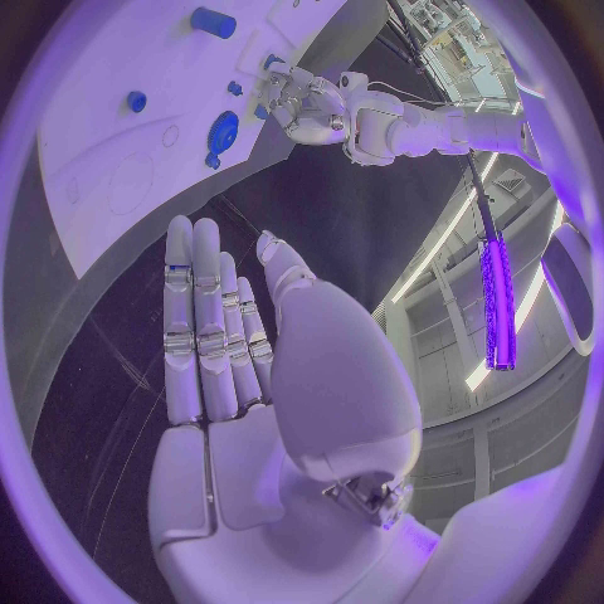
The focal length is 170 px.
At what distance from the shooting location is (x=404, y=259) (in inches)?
47.07

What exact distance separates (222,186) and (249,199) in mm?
603

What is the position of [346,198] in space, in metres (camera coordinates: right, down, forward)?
(0.318, -0.527, 0.984)

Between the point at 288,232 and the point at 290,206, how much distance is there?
12.7cm

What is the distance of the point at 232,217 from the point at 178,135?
709 millimetres

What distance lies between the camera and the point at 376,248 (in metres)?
1.148

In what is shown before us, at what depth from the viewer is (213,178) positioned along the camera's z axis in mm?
288

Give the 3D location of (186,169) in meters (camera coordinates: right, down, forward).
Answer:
(-0.165, -0.159, 0.195)

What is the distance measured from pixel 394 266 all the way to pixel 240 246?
3.714 ft

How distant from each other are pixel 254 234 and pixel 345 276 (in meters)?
0.703

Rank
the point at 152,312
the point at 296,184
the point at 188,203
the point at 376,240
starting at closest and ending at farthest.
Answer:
the point at 188,203, the point at 152,312, the point at 296,184, the point at 376,240

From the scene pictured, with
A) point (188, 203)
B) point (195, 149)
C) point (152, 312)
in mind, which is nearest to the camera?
point (195, 149)

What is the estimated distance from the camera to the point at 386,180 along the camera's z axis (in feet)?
3.068

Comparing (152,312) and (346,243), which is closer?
(152,312)

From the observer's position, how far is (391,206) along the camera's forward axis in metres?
1.016

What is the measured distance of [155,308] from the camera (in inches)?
22.44

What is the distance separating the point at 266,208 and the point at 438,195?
132.4cm

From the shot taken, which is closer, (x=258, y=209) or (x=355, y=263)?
(x=258, y=209)

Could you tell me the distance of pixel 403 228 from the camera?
108.6cm

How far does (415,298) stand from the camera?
2698mm

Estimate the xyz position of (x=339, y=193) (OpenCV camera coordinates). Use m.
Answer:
(0.265, -0.543, 0.966)

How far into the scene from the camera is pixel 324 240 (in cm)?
110.4
